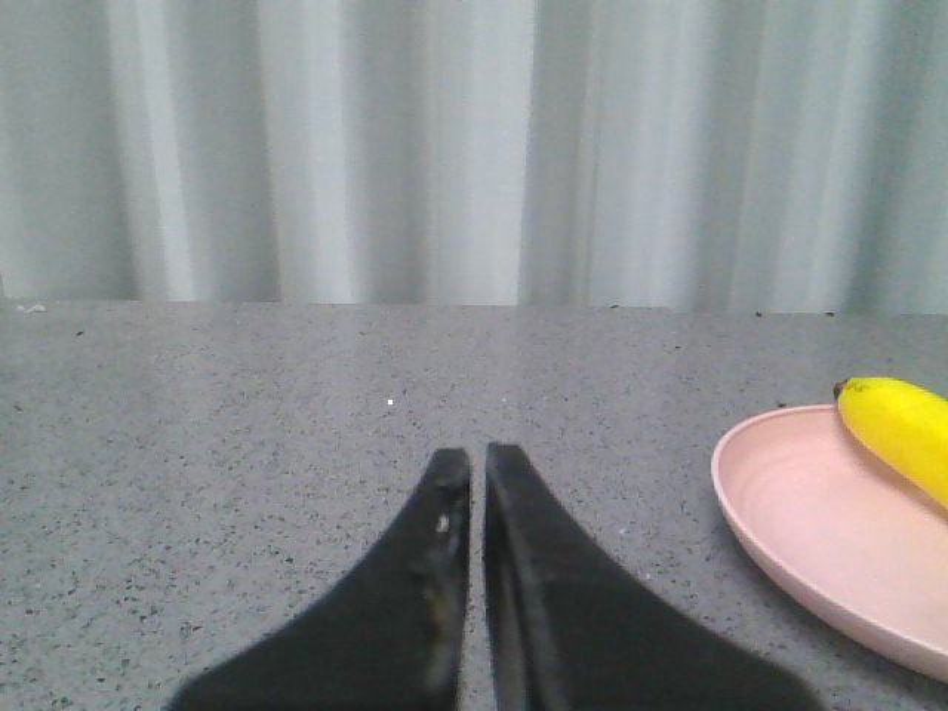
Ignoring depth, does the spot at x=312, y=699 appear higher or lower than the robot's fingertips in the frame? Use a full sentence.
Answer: In the frame, the spot at x=312, y=699 appears lower than the robot's fingertips.
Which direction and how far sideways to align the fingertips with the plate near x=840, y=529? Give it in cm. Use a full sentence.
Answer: The TCP must translate sideways to align with the plate near x=840, y=529, by 17.6cm right.
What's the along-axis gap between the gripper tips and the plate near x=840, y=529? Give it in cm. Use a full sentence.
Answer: Only counting the approach direction, the plate near x=840, y=529 is forward of the fingertip plane by 19.3cm.
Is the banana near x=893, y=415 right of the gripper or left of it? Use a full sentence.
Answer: With the gripper as reference, the banana near x=893, y=415 sits to the right.
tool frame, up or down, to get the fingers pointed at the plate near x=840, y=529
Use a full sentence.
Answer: In gripper coordinates, the vertical direction toward the plate near x=840, y=529 is down.
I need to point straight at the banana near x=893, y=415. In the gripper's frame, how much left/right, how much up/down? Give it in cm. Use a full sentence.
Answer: In the gripper frame, pointing the fingers straight at the banana near x=893, y=415 calls for a shift of 21.2cm right and 9.8cm down.
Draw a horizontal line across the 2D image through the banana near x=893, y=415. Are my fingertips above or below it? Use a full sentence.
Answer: In the 2D image, the fingertips are below the banana near x=893, y=415.
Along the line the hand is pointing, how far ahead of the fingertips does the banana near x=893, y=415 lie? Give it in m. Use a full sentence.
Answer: The fingertips would come level with the banana near x=893, y=415 after a forward move of 0.227m.
